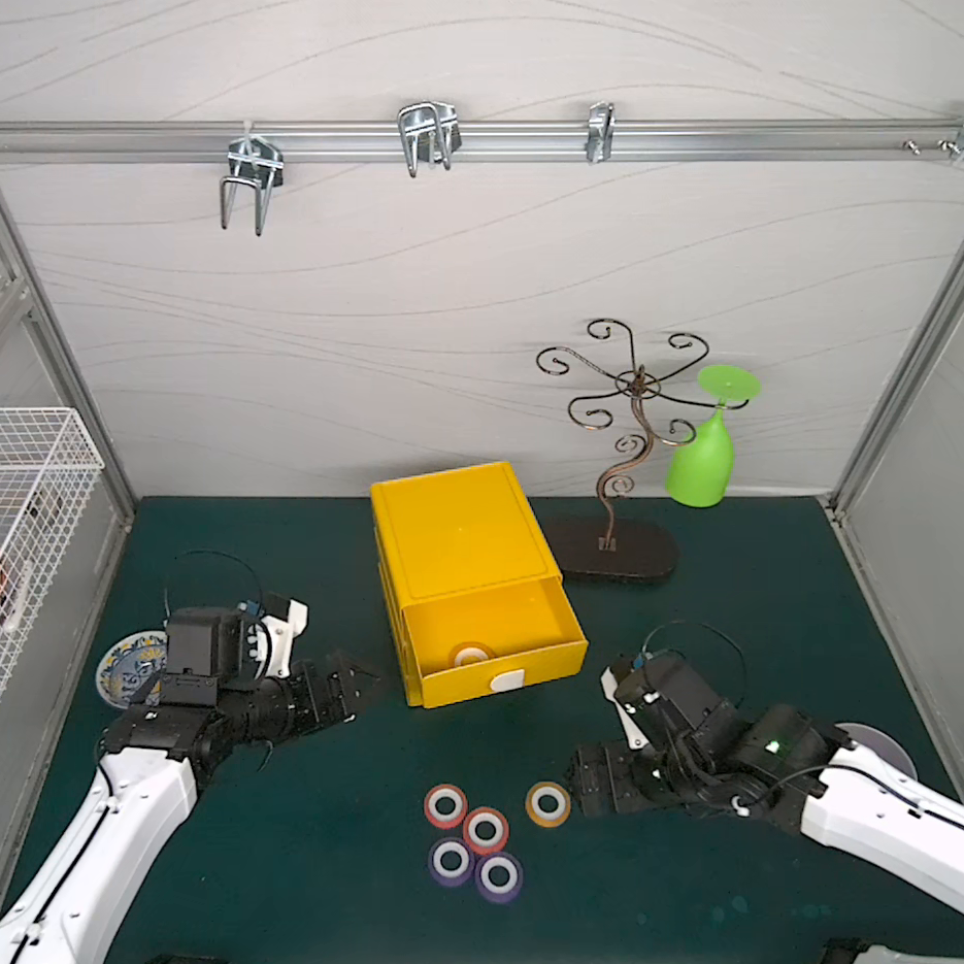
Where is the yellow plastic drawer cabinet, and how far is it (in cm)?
(474, 590), 82.5 cm
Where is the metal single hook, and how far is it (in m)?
(599, 140), 0.796 m
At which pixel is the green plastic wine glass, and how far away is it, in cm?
(697, 469), 97.3 cm
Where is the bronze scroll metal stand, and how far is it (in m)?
(609, 541), 1.162 m
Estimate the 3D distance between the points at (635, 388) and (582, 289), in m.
0.172
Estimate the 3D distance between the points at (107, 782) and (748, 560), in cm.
94.6
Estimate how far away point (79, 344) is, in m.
1.050
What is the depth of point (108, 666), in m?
0.989
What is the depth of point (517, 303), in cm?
101.1
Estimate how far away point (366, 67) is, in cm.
79.1
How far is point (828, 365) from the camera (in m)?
1.080
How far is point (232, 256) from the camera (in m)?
0.941
